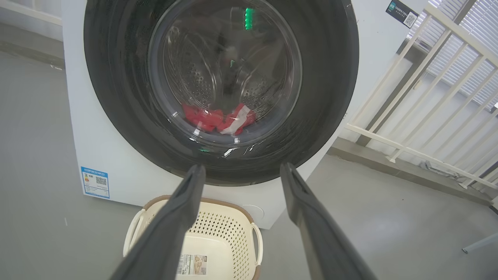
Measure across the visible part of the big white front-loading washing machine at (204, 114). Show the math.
True size ≈ 61.8 cm
Edges: (71, 114), (351, 114)
Size in pixels = 351 − 71 = 280 px
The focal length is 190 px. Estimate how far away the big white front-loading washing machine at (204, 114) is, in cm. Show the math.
Depth = focal length × true size ÷ size in pixels = 190 × 61.8 ÷ 280 = 41.9 cm
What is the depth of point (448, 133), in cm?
161.2
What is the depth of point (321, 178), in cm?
114.2
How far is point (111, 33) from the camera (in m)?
0.296
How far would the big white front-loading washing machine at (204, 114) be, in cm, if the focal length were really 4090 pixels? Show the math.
Depth = focal length × true size ÷ size in pixels = 4090 × 61.8 ÷ 280 = 902.7 cm
